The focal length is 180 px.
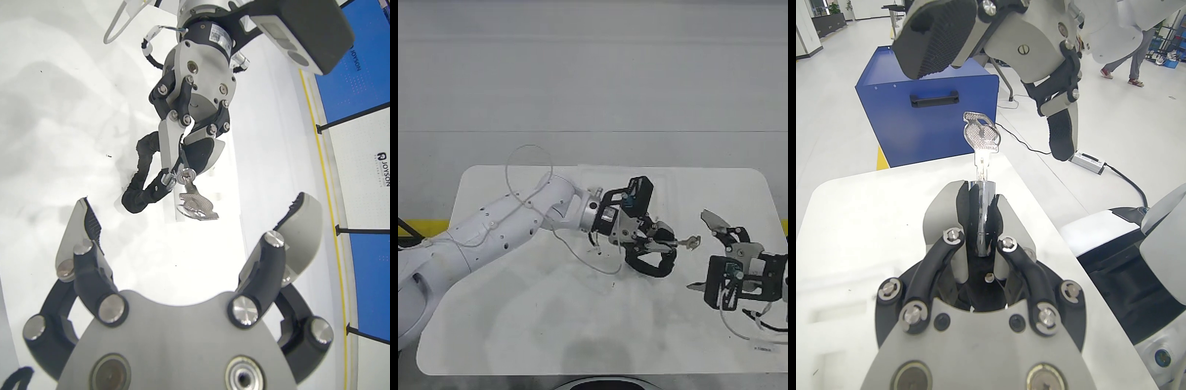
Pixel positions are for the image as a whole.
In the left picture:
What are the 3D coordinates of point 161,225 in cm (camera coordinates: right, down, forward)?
(-9.0, 7.9, 45.2)

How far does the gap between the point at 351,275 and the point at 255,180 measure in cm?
231.4

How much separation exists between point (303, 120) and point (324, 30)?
2687 mm

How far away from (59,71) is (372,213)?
3267 mm

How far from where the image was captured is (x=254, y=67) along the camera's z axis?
178.8 centimetres

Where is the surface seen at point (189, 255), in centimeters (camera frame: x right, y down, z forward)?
(-1.9, 16.6, 49.2)

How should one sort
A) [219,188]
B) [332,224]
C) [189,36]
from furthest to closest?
1. [332,224]
2. [219,188]
3. [189,36]

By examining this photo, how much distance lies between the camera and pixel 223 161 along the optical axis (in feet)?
1.79

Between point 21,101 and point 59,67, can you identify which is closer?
point 21,101

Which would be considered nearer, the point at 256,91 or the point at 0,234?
the point at 0,234

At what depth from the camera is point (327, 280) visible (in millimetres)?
2211

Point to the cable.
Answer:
(141, 177)

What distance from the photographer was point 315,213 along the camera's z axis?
9.1 cm

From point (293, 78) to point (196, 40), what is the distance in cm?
281.4

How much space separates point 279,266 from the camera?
7.5 centimetres

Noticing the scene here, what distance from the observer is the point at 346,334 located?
2.47m

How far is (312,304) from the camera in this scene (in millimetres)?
1960

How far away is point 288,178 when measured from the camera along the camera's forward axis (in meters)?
1.93
